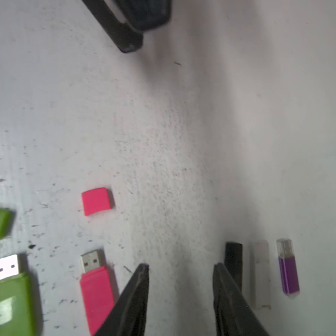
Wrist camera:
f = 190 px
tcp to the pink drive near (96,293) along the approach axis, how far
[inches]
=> Still 0.7in.
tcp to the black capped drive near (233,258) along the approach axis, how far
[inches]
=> Still 2.2in.
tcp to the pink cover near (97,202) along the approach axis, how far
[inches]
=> Still 2.1in.
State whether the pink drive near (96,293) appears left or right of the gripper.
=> Left, judging by the image.
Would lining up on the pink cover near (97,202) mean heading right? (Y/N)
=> N
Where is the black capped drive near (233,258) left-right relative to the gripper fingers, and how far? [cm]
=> Maybe 4.7cm to the right.
